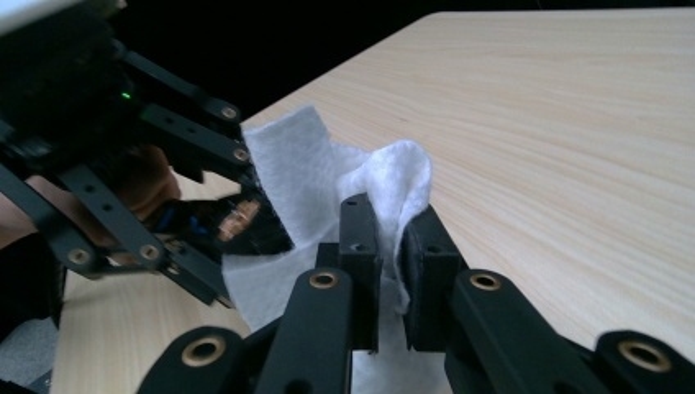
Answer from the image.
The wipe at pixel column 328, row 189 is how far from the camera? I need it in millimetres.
Somewhere near 119 mm.
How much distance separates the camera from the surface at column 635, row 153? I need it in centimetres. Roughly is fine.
It's about 22 cm away.
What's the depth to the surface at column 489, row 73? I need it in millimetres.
It's about 363 mm away.
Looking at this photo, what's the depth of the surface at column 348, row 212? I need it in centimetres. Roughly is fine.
Roughly 9 cm from the viewpoint.
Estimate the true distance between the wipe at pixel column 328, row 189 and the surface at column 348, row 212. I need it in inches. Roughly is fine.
Around 1 in.
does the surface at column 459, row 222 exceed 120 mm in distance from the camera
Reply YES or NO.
YES
